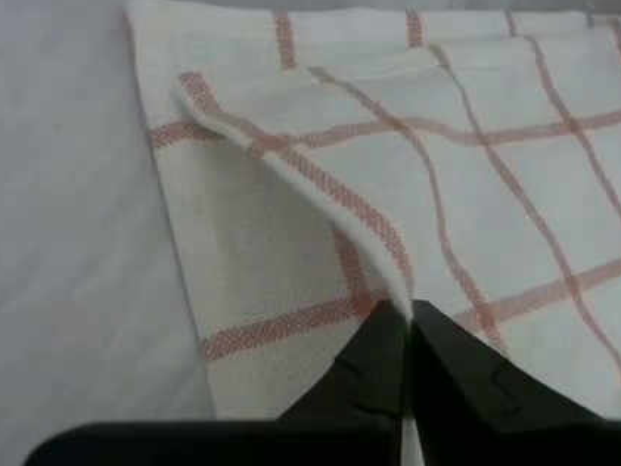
Input: How much distance separates the camera from the cloth at (552, 162)?
[1] 7.5 inches
[2] 14.8 inches
Output: 1
Input: In this picture, how far from the camera is the point at (103, 145)?
[1] 8.2 inches
[2] 11.5 inches
[3] 5.8 inches
[4] 16.2 inches
Output: 3
Input: Please report the distance between the lens and the point at (111, 216).
[1] 5.6 inches
[2] 0.5 inches
[3] 2.6 inches
[4] 1.2 inches
Output: 1
Input: If you stretched a string from the cloth at (552, 162) straight to the point at (587, 139), how long would it be?
[1] 1.7 inches
[2] 0.7 inches
[3] 1.1 inches
Output: 3
Input: Where along the depth axis is the point at (55, 426), counting from the camera?
[1] 2.5 inches
[2] 4.8 inches
Output: 2
Input: Depth to the point at (567, 291), please.
[1] 6.7 inches
[2] 3.6 inches
Output: 1
Input: Need the farther of the point at (399, 401) and the point at (587, 139) from the camera.
[1] the point at (587, 139)
[2] the point at (399, 401)
Output: 1
Input: What's the camera's distance to the point at (157, 83)?
[1] 6.2 inches
[2] 10.9 inches
[3] 19.1 inches
Output: 1
